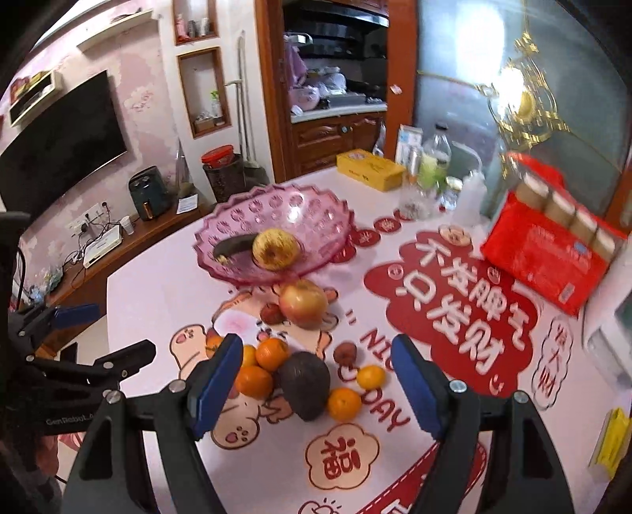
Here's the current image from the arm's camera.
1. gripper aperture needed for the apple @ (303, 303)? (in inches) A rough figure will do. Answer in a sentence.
A grasp on the apple @ (303, 303) requires a jaw opening of about 3in.
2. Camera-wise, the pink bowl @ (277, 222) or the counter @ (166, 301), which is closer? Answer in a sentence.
Comparing how far the pink bowl @ (277, 222) and the counter @ (166, 301) are from the camera, the nearer is the counter.
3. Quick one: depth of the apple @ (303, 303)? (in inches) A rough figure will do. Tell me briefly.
The apple @ (303, 303) appears at a camera distance of 12in.
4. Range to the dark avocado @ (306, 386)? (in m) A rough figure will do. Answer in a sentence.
The distance between the lens and the dark avocado @ (306, 386) is 0.23m.
